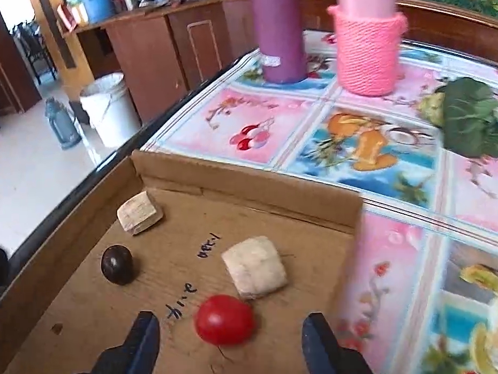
Input: If a point cloud filter discards everything nearer than a cutoff distance, which of the red tomato located at column 223, row 319 or the purple flask could survive while the other is cut?
[A] the purple flask
[B] the red tomato
Output: A
Input: If both were identical tools, which would look smaller to this wrist camera, the red tomato located at column 223, row 319 or the purple flask?
[A] the purple flask
[B] the red tomato
Output: A
